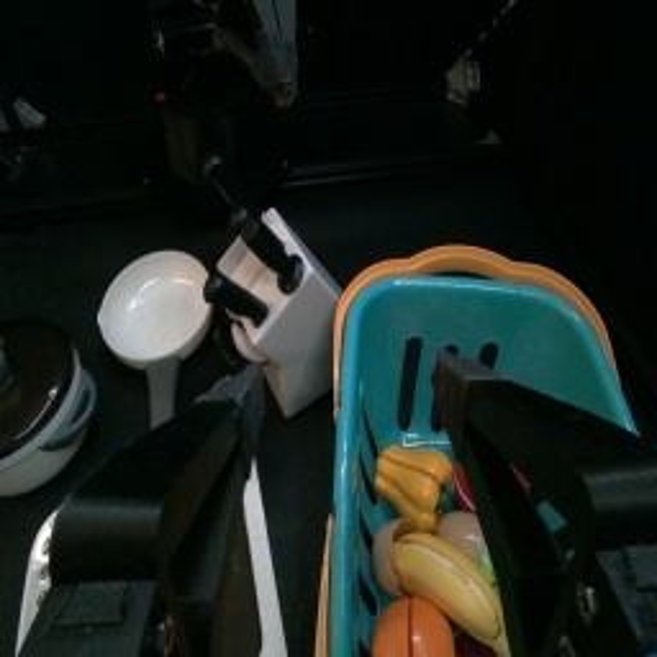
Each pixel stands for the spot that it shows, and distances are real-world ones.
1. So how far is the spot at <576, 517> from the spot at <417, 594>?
21.1 centimetres
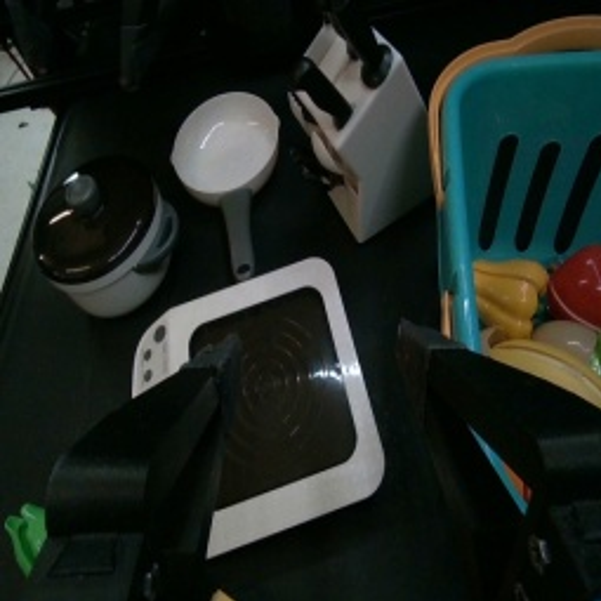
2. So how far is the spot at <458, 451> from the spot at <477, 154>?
19.6 centimetres
